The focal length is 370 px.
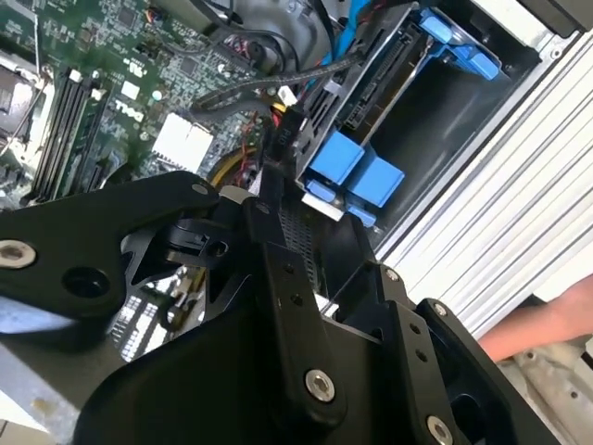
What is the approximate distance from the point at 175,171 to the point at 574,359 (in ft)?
3.438

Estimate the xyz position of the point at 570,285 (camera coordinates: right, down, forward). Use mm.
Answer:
(425, 99, 560)

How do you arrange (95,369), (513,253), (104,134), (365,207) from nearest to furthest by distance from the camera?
(95,369)
(365,207)
(104,134)
(513,253)

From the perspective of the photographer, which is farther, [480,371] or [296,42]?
[296,42]

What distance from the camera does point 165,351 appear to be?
2.62 inches

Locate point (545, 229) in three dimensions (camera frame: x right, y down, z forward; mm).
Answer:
(274, 9, 398)

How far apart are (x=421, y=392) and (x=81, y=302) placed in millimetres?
68

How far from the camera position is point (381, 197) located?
22.5 centimetres

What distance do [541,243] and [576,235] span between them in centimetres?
3.7

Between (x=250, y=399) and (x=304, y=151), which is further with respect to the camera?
(x=304, y=151)

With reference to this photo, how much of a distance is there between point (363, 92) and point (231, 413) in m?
0.185

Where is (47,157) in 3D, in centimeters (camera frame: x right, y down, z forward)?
(-23.4, -6.0, 34.3)

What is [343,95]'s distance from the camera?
0.223 m

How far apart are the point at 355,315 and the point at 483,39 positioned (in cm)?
16.2

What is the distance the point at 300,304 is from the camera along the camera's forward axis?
83 mm

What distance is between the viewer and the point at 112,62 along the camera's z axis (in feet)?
1.037

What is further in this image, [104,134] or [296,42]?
[104,134]

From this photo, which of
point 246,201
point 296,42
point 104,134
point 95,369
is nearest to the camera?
point 95,369

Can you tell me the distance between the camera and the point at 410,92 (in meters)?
0.311

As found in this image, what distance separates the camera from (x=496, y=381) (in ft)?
0.306

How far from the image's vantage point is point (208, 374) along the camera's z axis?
66 millimetres

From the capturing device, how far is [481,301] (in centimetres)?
44.6

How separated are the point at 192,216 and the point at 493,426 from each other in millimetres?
91
